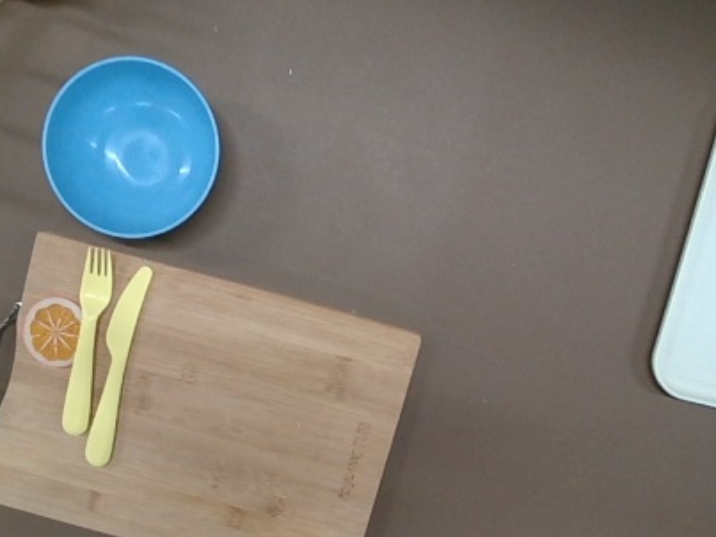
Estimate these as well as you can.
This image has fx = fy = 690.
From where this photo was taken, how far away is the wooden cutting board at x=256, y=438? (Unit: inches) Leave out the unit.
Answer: 22.4
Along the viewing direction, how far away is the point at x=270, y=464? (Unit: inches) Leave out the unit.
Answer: 22.4
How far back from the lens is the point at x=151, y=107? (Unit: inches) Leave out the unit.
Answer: 21.7
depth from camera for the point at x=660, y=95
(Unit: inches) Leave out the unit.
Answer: 23.4
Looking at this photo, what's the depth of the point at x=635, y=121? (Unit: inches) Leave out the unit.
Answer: 23.4
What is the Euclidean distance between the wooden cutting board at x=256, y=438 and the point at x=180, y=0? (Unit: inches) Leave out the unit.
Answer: 14.5
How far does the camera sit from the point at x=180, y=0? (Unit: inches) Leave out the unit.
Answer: 22.5
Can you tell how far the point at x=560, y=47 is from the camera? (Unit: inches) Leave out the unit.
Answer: 23.2
